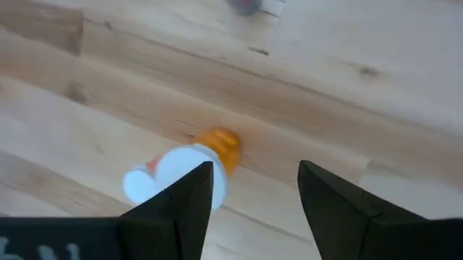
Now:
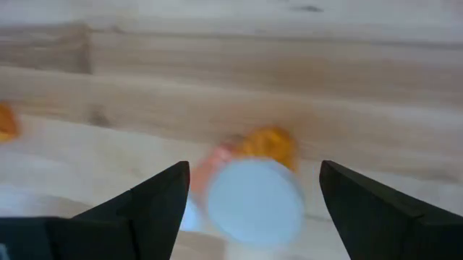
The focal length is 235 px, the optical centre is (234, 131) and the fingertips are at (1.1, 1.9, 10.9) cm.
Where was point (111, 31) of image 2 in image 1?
[104, 25]
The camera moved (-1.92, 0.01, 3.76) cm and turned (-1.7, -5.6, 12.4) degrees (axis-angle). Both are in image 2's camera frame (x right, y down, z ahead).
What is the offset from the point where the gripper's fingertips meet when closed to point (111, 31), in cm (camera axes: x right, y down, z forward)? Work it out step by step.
Match in image 1: (104, 25)
Lens distortion: small
With the camera's turn undone = (104, 25) rotated by (1.7, 5.6, -12.4) degrees = (112, 49)
Disparity in y = 49 - 31 = 18 px
Pixels from centre = 49 - 131 = -82 px
Depth = (focal length * move down - pixels from centre * move ahead) / disparity = (235 * 0.01 - (-82) * 3.76) / 18 = (2.35 - (-308.32)) / 18 = 310.67 / 18 = 17.3 cm
Right of the camera = (x - centre x) * depth / focal length = (111 - 234) * 17.3 / 235 = -9.1 cm
Down from the camera = (y - centre y) * depth / focal length = (31 - 131) * 17.3 / 235 = -7.4 cm
Offset = (right, down, depth) - fingertips = (-9.1, -7.4, 17.3) - (1.1, 1.9, 10.9) = (-10.2, -9.3, 6.4) cm
Between the fingers? no
